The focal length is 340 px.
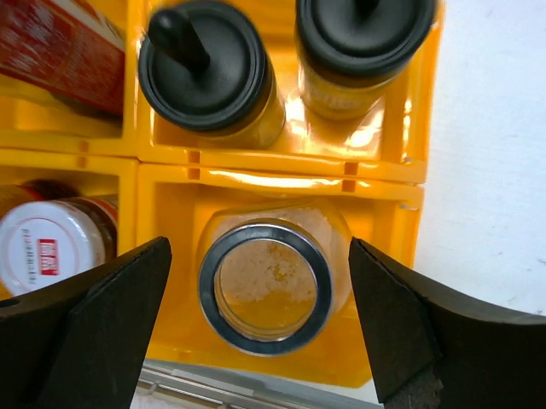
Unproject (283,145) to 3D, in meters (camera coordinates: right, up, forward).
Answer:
(0.008, 0.050, 0.259)

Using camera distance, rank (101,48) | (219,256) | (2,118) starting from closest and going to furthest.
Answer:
(219,256)
(101,48)
(2,118)

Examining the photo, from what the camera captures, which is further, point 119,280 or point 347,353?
point 347,353

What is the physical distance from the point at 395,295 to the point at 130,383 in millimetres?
90

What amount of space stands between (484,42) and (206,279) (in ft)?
0.84

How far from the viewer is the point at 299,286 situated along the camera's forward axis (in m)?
0.15

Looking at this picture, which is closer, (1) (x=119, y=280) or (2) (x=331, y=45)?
(1) (x=119, y=280)

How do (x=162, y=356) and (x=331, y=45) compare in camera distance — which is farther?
(x=162, y=356)

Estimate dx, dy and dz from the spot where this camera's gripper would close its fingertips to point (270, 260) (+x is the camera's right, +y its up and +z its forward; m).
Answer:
(0.005, -0.006, 0.000)

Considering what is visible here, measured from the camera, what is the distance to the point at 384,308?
10.4 centimetres

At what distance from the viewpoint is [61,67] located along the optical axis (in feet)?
0.52

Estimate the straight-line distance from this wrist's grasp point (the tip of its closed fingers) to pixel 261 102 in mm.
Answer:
72

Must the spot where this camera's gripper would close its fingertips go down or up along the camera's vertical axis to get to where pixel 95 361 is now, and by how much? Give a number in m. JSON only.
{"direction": "down", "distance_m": 0.024}

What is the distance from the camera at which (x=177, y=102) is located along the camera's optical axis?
0.512 ft

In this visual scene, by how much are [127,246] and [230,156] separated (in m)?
0.08

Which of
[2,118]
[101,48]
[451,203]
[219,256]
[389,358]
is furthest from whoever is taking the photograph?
[2,118]

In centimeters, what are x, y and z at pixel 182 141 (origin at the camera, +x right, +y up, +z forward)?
(-5.4, 4.1, 20.1)

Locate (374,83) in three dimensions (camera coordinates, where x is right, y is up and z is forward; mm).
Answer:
(47, 60, 156)

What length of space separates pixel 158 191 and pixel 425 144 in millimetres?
167

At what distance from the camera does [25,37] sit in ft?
0.45

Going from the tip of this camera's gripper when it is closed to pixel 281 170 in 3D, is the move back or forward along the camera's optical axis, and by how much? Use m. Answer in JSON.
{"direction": "forward", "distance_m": 0.036}

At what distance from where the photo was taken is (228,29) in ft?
0.49

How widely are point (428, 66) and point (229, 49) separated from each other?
0.426ft

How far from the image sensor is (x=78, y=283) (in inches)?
3.61

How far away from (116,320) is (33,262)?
0.12 m

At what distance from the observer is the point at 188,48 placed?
126 mm

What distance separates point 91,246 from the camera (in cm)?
18.4
